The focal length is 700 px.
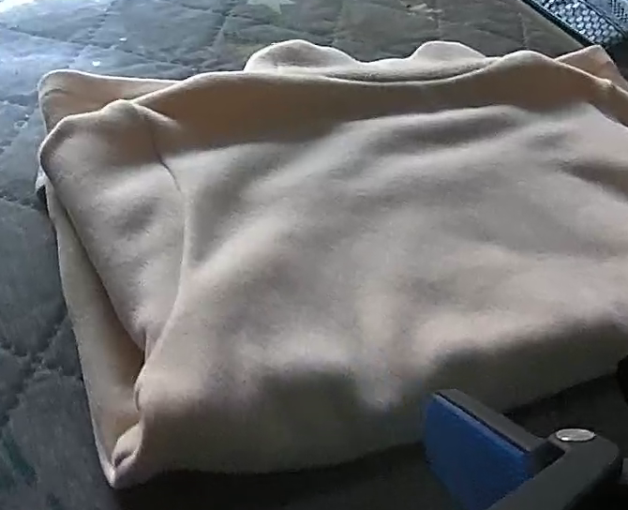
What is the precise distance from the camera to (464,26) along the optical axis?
0.377 metres

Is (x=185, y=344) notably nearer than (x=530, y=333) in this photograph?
Yes

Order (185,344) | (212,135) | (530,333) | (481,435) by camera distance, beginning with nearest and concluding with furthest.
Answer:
(481,435) → (185,344) → (530,333) → (212,135)

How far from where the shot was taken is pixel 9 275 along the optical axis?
0.676 ft

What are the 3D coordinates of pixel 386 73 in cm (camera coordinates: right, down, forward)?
(3.1, -7.2, 27.5)

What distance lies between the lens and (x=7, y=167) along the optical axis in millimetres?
241

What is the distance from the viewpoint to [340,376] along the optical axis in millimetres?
169

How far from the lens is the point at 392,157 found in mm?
242

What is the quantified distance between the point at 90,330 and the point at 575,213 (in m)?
0.168

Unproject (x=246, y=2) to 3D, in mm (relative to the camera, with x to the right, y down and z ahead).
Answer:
(-34, -135, 357)

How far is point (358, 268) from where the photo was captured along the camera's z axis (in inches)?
7.83

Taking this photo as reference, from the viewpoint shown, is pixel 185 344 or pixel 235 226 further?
pixel 235 226

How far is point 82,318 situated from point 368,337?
3.07 inches

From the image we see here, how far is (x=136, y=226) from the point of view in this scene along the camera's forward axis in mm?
191

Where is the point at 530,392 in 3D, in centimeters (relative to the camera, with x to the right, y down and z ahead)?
(6.4, 4.0, 19.4)

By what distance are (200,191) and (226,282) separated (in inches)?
1.56

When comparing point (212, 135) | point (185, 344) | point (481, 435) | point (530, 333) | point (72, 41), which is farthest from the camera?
point (72, 41)

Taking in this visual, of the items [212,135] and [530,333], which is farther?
[212,135]

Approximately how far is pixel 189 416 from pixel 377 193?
0.352ft

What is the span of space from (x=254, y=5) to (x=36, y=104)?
0.140 meters

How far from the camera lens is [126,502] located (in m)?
0.165

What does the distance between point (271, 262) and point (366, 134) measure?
0.079 meters

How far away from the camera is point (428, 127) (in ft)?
0.842
